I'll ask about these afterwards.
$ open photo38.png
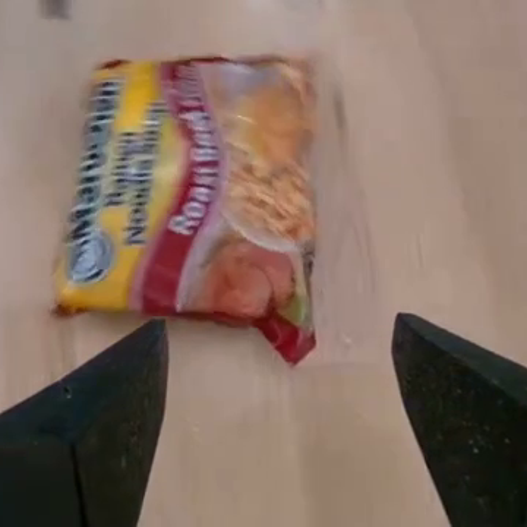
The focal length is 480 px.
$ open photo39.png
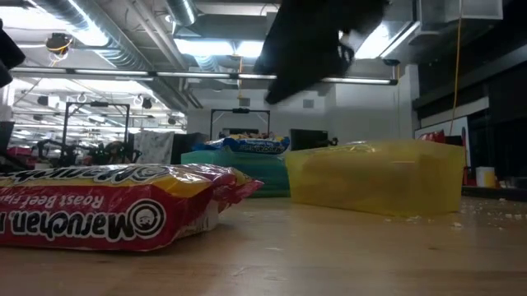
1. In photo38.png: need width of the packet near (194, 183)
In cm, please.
10.1
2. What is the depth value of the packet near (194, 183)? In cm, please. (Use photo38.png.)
19.1
